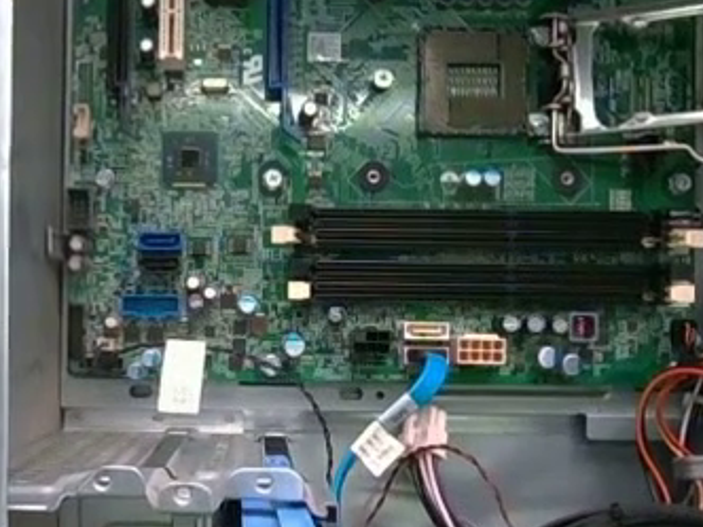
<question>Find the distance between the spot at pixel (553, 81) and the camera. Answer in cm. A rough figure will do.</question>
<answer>34</answer>
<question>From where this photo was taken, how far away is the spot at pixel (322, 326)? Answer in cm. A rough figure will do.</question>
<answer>33</answer>
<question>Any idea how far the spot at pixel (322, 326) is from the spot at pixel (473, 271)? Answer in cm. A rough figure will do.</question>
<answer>6</answer>
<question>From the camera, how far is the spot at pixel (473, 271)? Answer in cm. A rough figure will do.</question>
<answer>33</answer>
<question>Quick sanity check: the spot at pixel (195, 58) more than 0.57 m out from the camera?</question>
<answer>no</answer>
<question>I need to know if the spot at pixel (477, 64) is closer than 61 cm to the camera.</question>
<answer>yes</answer>
